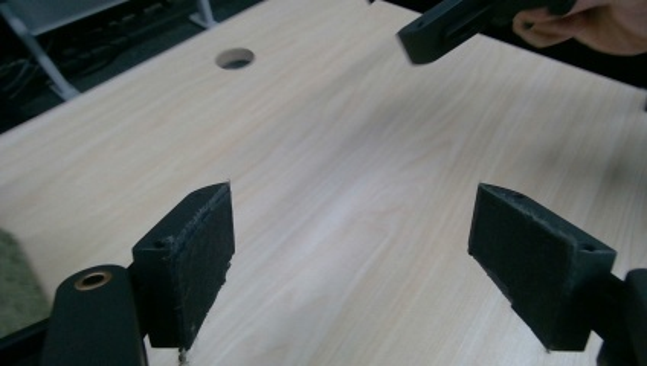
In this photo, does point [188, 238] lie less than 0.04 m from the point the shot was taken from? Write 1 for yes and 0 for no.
0
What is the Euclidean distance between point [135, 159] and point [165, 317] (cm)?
That's roughly 29.8 cm.
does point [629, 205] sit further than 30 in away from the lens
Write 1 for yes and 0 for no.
0
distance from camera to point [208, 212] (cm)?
It's 7.9 cm away.
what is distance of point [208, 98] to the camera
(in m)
The camera is 0.374 m from point [208, 98].
